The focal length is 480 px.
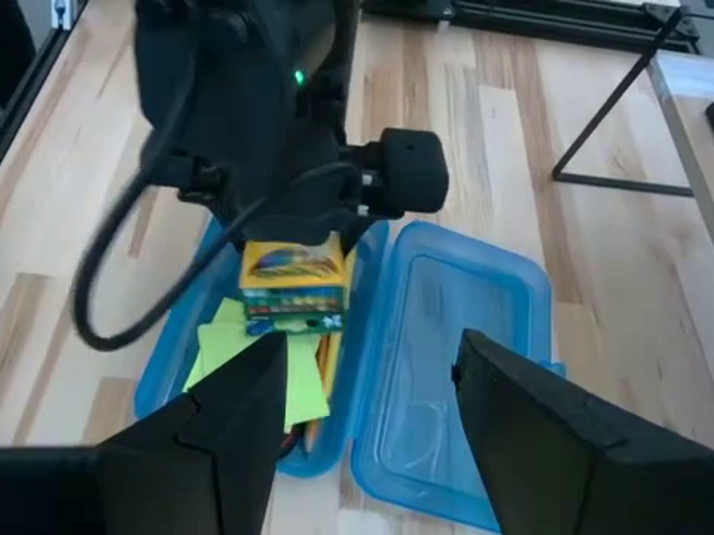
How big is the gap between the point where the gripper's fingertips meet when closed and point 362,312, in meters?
0.269

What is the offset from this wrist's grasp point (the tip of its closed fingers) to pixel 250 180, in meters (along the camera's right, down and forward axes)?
(-0.049, -0.056, 0.096)

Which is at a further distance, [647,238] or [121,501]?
[647,238]

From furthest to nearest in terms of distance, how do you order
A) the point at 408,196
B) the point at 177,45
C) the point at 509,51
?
1. the point at 509,51
2. the point at 408,196
3. the point at 177,45

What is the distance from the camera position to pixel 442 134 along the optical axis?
513 mm

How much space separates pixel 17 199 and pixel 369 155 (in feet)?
1.014

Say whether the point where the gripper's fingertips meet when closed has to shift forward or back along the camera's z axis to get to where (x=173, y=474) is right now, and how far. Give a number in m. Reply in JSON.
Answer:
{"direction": "back", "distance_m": 0.064}

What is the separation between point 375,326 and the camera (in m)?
0.356

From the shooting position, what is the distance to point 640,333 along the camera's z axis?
0.432 meters

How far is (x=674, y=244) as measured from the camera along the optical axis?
49.0cm

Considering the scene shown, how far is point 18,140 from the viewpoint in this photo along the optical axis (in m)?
0.420

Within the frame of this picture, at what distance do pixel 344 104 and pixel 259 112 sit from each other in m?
0.091

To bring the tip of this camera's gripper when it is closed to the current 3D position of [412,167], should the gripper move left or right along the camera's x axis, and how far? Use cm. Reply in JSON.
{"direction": "right", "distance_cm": 2.9}

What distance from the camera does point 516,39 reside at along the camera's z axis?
0.622 metres

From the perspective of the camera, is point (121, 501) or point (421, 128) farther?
point (421, 128)

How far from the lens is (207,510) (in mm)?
55

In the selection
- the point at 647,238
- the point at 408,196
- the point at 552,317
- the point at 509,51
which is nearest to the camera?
the point at 408,196

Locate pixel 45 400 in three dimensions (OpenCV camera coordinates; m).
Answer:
(-0.215, 0.092, 0.319)

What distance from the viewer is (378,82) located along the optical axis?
539 millimetres

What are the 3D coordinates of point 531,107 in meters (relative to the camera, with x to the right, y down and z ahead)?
(0.196, -0.180, 0.559)

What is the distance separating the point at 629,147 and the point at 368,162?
39.5 centimetres

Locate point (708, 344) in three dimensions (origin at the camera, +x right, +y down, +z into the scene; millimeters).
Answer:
(305, 67, 437)

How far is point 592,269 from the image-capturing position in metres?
0.457

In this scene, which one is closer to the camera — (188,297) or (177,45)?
(177,45)

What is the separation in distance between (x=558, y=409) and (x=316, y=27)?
0.167 metres

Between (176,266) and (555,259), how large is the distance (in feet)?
1.103

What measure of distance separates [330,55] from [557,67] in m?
0.468
